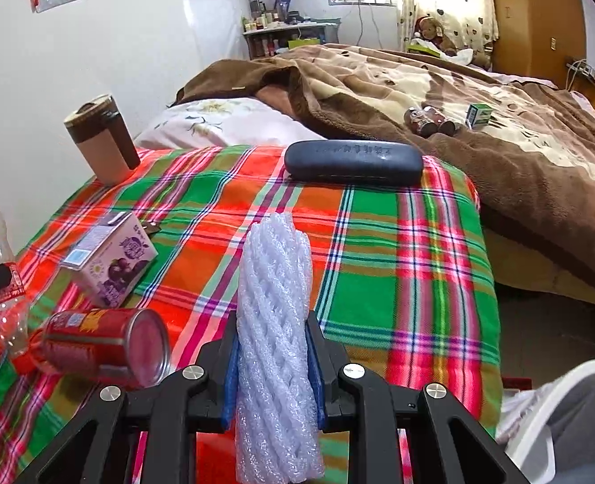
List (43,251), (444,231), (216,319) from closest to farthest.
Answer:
(216,319)
(444,231)
(43,251)

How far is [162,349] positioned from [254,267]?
9.4 cm

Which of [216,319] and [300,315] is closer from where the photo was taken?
[300,315]

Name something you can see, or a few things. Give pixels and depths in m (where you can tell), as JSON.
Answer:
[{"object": "brown blanket", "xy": [497, 112]}, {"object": "red can", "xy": [105, 347], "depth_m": 0.114}, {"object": "purple drink carton", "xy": [111, 260], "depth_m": 0.174}, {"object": "white foam net sleeve", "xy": [274, 349]}, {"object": "beige lidded mug", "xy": [101, 146], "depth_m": 0.300}, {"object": "dark glasses case", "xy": [353, 161]}]

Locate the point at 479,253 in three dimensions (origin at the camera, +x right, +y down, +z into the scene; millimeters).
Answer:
(156, 8, 198)

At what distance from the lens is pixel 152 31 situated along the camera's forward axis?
40.96 inches

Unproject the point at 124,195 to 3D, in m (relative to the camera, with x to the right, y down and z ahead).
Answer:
(-0.230, -0.065, 0.314)

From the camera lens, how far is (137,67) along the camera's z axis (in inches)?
41.38

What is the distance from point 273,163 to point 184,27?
1705 mm

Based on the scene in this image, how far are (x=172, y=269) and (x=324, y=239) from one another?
12.8cm

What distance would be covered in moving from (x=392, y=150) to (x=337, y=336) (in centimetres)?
20.4

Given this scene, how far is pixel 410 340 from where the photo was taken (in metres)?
0.151

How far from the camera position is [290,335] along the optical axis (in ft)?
0.314

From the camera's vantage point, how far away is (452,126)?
1.684ft

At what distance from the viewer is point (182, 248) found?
22.9 centimetres

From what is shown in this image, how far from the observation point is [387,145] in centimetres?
27.3

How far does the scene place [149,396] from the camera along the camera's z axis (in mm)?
64

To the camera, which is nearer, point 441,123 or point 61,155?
point 441,123
